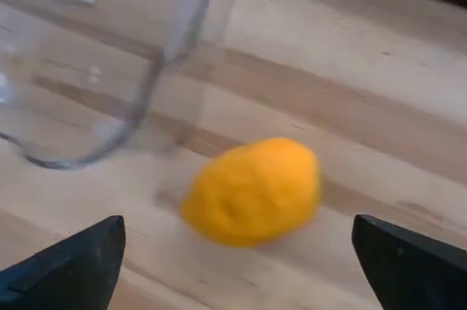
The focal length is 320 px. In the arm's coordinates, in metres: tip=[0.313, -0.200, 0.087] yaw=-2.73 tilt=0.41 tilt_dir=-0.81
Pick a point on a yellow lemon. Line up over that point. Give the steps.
Yellow lemon: at (251, 200)
Spot straight below the gripper: (250, 215)
Offset right in the picture ~ 0.000 m
Offset up in the picture ~ 0.008 m
Picture right, in the arm's axes = (cos(yaw), sin(yaw)) = (cos(-2.73), sin(-2.73)) = (-0.916, -0.400)
Picture up, in the arm's axes = (-sin(yaw), cos(yaw)) = (0.400, -0.916)
Move = offset right * picture right + offset up * picture up = 0.000 * (-0.916, -0.400) + 0.008 * (0.400, -0.916) = (0.003, -0.007) m
Goal = tip + move = (0.313, -0.200) + (0.003, -0.007) = (0.316, -0.207) m
Distance to move = sqrt(0.003**2 + (-0.007)**2) = 0.008 m
Lined up before moving (within 0.02 m)? 0.008 < 0.02, so yes
